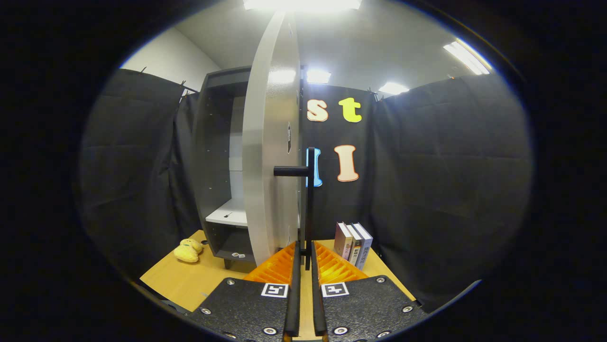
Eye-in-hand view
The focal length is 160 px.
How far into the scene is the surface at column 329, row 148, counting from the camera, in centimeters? around 115.2 cm
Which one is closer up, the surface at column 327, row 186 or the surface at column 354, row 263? the surface at column 354, row 263
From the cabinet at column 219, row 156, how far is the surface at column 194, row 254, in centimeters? around 58.2 cm
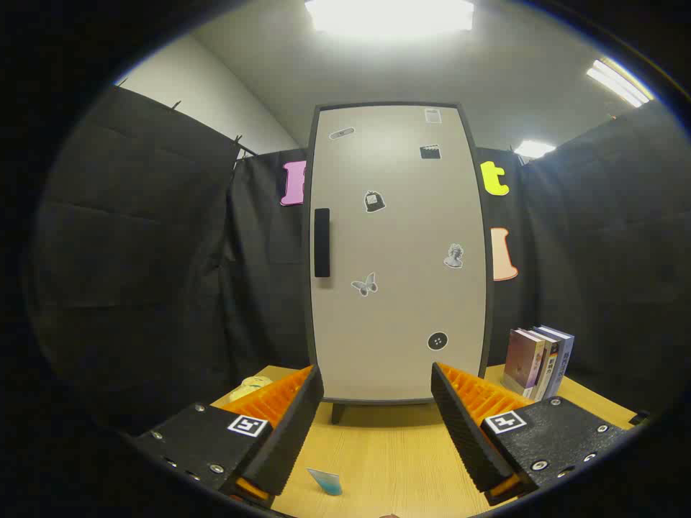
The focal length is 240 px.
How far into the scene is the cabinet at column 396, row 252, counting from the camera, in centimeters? around 41.3 cm
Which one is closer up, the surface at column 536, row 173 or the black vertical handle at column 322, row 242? the black vertical handle at column 322, row 242
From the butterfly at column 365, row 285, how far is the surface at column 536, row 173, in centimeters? around 128.3 cm
